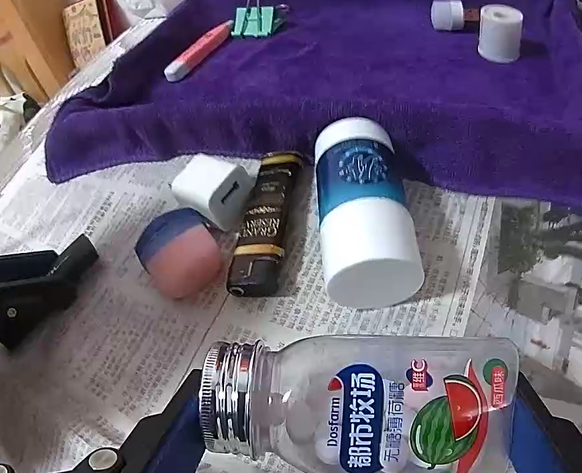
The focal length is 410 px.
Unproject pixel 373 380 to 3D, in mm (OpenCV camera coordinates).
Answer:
(19, 33, 91)

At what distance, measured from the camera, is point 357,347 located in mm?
98

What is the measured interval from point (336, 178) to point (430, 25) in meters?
0.202

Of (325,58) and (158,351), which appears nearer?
(158,351)

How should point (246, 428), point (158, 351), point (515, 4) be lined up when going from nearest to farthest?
point (246, 428) < point (158, 351) < point (515, 4)

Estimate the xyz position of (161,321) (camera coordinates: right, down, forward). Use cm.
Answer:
(-6.0, 3.7, 17.8)

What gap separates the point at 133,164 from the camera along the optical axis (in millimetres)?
259

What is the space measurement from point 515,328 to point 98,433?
0.573 ft

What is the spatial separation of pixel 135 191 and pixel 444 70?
205mm

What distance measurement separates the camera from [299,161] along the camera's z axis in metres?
0.204

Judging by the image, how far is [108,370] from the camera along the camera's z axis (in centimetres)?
16.7

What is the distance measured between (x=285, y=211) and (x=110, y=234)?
0.111m

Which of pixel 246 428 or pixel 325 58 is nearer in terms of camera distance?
pixel 246 428

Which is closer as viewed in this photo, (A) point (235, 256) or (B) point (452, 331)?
(B) point (452, 331)

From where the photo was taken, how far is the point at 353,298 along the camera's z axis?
0.148m

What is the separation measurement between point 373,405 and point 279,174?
5.21 inches

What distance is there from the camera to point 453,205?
6.84 inches

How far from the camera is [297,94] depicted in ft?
0.815

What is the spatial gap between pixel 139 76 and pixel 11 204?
14.9cm

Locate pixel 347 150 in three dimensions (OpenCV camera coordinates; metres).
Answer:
(0.022, -0.034, 0.162)

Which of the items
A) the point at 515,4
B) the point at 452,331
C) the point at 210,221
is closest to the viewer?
the point at 452,331

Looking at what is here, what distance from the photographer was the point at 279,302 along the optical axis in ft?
0.551

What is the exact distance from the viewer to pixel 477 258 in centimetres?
15.6
